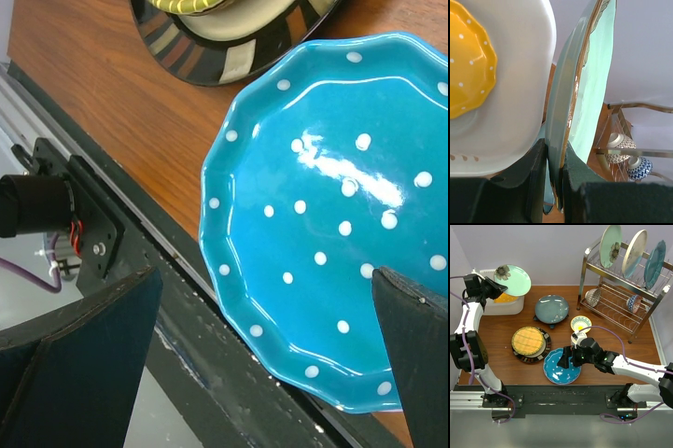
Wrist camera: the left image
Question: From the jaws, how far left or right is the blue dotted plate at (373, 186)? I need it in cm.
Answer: right: 5.6

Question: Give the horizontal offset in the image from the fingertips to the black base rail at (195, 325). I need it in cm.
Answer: left: 6.1

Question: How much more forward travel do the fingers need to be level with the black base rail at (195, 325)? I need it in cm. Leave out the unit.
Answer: 5.6

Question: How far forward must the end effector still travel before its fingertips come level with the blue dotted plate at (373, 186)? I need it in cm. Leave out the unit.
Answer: 5.8

